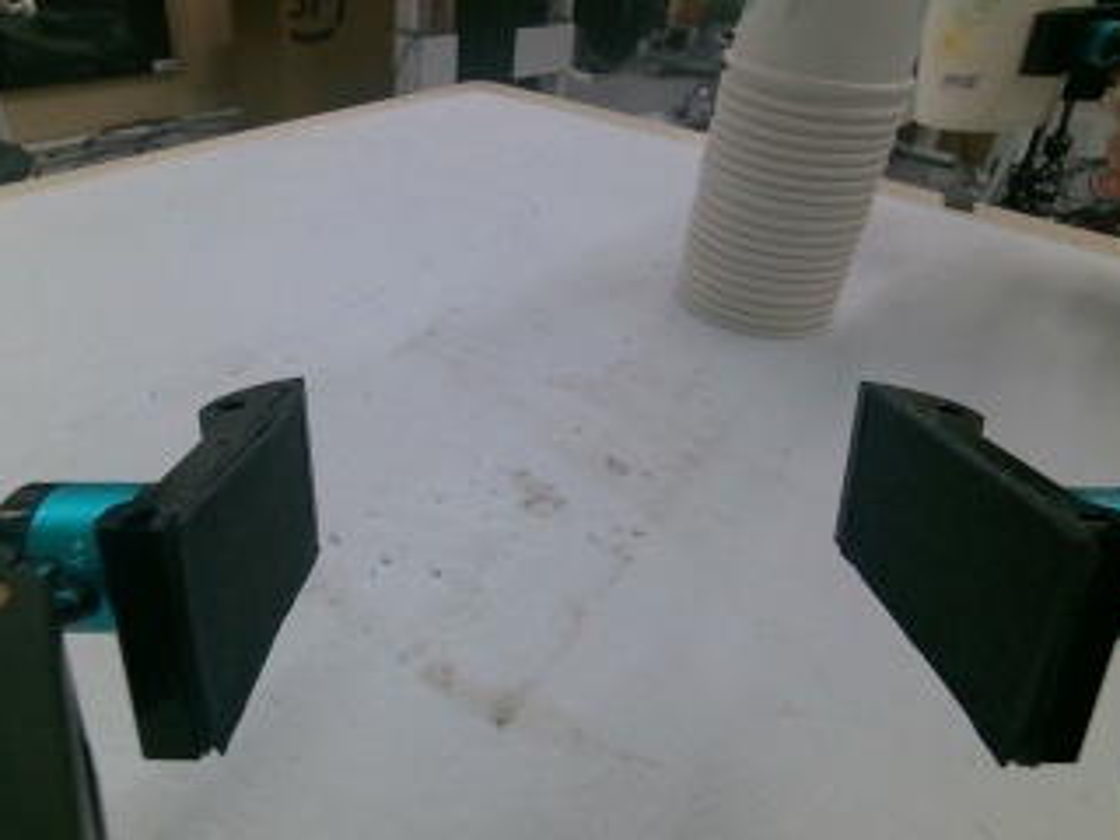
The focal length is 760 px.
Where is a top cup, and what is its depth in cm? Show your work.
Position in the image: (824, 40)
Endpoints: (733, 42), (918, 42)
Span in pixels = 918 - 733 = 185 px
Physical span ≈ 6.4 cm
Distance = focal length × physical span / span in pixels = 760 × 6.4 / 185 = 26.3 cm
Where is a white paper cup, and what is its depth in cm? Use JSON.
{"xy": [978, 96], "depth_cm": 31.9}
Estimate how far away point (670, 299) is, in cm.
34.9
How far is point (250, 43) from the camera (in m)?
2.413
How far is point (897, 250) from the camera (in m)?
0.430
